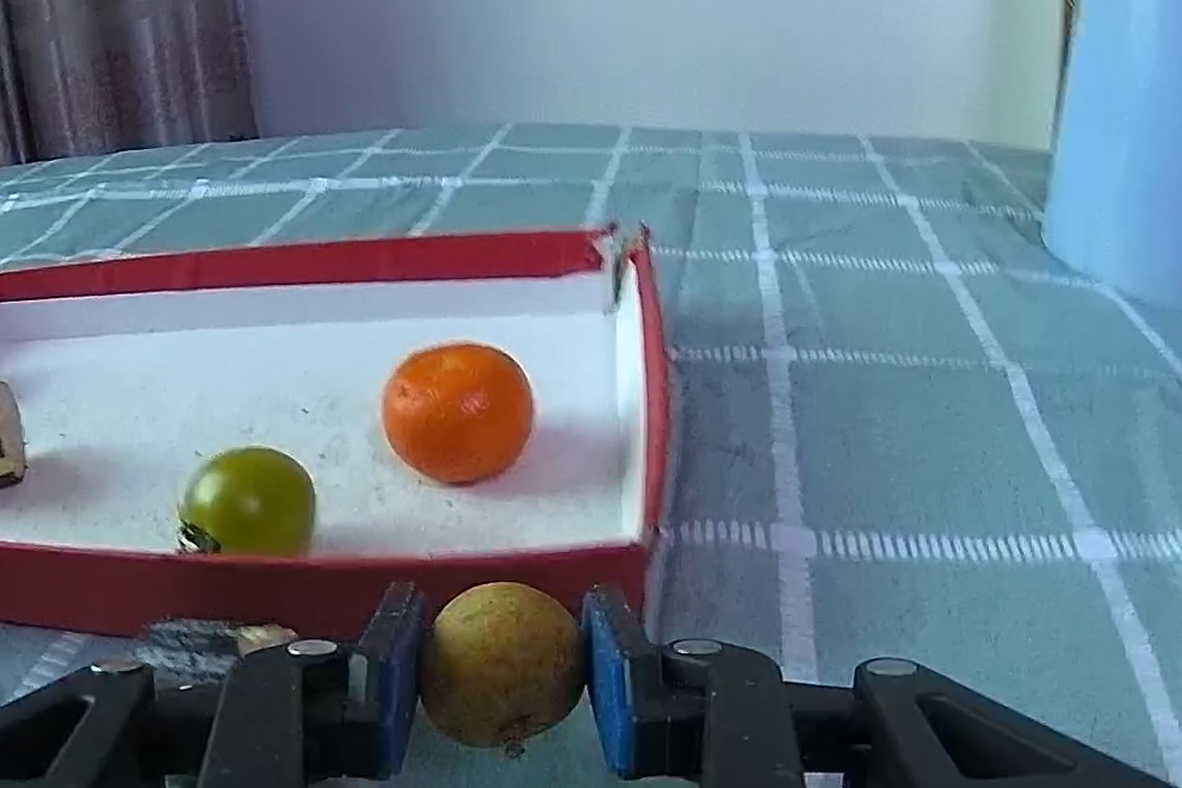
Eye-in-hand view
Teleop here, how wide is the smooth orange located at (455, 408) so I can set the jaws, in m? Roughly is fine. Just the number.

0.04

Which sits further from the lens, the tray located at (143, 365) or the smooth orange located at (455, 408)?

tray

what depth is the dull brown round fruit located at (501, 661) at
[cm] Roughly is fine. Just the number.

12

